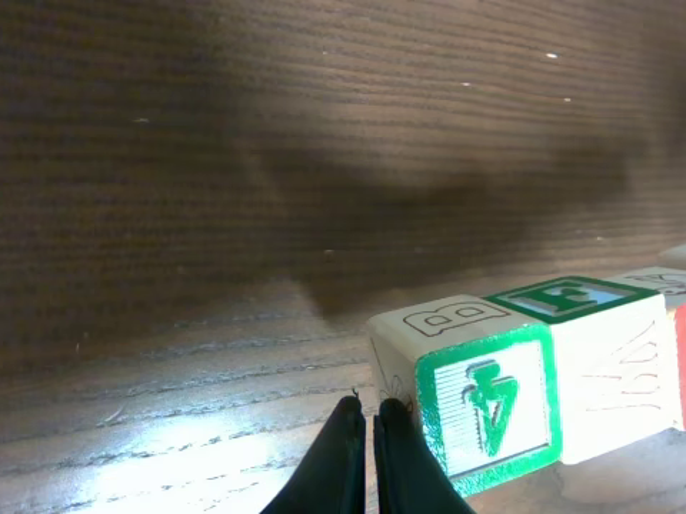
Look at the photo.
Depth order question: does the spot at [576, 313] come after the spot at [388, 444] going away from the camera?
1. Yes
2. No
1
Quick sanity check: the spot at [186, 484] more than 0.2m out from the camera?
1. No
2. Yes
1
From where this photo was taken, how far away is the spot at [406, 370]?
1. 0.01m
2. 0.09m
3. 0.04m
4. 0.02m
2
How far is it from the spot at [122, 254] over to the spot at [406, 370]?
1. 0.13m
2. 0.07m
2
How far apart are the spot at [576, 313] and the spot at [388, 444] in real space, point to point?
1. 0.05m
2. 0.09m
1
